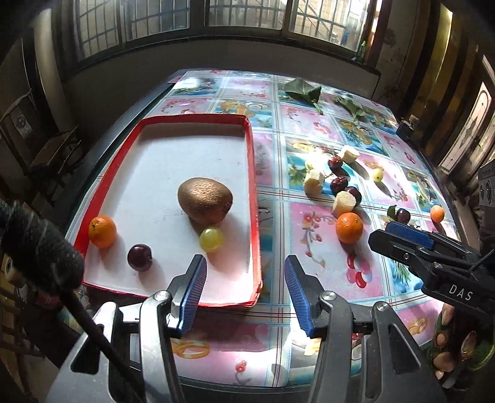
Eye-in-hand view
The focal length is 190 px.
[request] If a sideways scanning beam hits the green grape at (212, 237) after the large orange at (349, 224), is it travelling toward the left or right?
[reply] left
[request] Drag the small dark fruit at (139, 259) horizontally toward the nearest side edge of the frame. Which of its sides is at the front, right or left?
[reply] left
